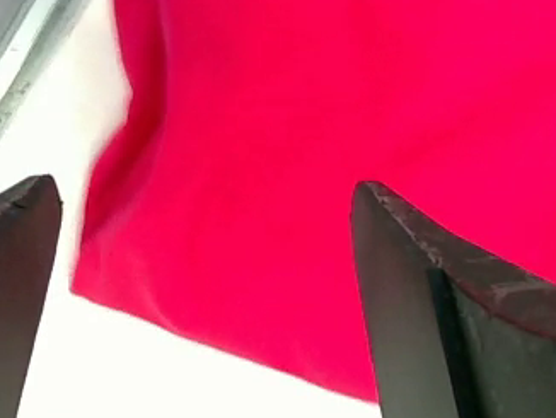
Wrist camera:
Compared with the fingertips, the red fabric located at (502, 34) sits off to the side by 112 mm right.
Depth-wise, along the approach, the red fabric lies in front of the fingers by 108 mm.
